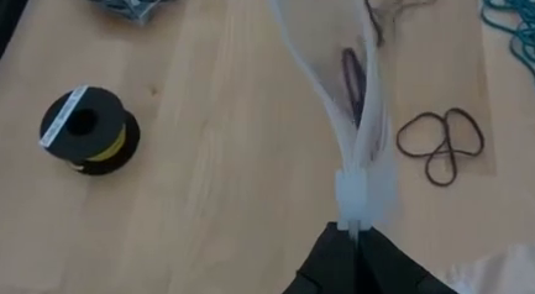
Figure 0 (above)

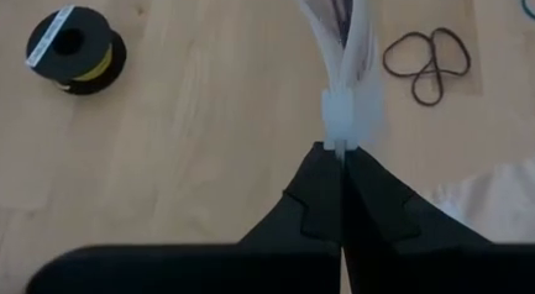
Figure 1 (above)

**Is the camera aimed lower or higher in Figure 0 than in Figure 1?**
higher

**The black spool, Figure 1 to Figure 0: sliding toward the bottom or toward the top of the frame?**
toward the bottom

